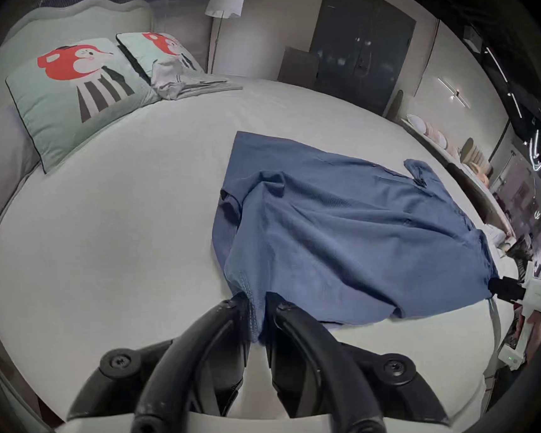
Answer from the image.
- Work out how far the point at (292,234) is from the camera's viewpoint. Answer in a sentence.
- From the lens, the point at (292,234) is about 181 millimetres away.
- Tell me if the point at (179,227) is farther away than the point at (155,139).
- no
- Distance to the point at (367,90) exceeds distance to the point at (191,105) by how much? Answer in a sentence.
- From the camera, the point at (367,90) is more distant than the point at (191,105) by 1665 millimetres.
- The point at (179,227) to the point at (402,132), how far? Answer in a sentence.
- The real-world distance between the point at (179,227) and the point at (402,132) is approximately 1327 millimetres.
